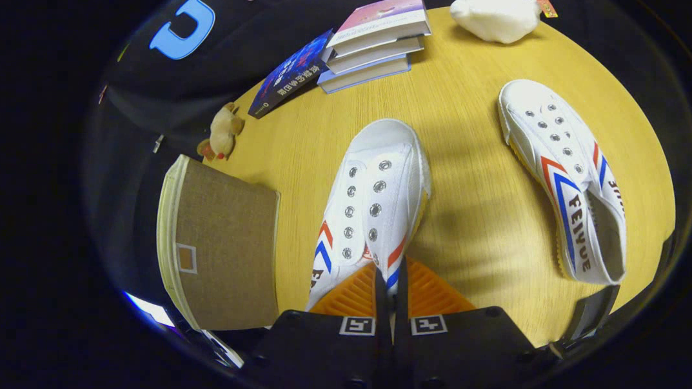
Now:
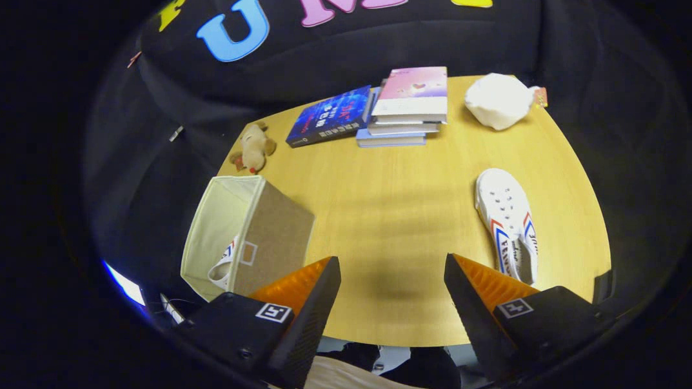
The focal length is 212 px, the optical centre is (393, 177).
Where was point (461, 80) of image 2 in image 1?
[442, 10]
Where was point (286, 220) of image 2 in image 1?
[230, 206]
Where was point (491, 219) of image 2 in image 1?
[541, 156]
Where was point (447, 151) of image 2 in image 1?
[444, 73]
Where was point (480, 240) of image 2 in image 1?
[525, 200]
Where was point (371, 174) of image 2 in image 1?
[341, 123]
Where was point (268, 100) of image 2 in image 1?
[236, 81]
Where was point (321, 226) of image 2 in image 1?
[287, 206]
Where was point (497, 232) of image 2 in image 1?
[557, 181]
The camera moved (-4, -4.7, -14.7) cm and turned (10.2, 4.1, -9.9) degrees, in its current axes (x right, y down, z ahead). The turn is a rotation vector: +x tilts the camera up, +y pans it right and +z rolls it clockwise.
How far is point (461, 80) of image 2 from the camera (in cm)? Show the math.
In image 1: (442, 10)
Lens distortion: too large to triangulate
Depth by eye ≈ 65.1 cm
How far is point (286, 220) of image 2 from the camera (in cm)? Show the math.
In image 1: (230, 206)
Lens distortion: too large to triangulate
Depth by eye ≈ 33.4 cm
